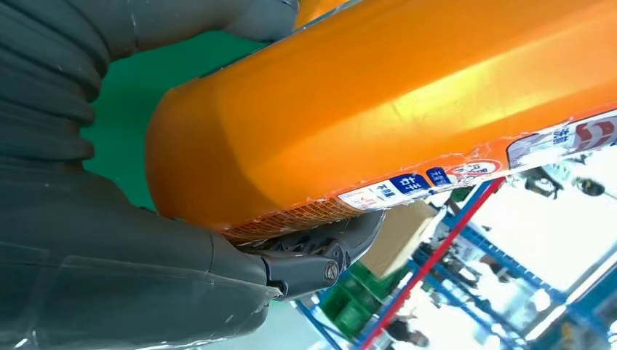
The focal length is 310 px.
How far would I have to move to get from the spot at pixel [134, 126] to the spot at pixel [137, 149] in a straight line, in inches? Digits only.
0.9

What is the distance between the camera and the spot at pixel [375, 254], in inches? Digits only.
32.3

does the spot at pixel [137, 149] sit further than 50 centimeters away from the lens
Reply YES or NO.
NO

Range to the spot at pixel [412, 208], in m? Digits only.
0.779

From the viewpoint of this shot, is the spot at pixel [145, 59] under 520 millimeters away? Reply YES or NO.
YES

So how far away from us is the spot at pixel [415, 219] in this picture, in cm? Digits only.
77.7

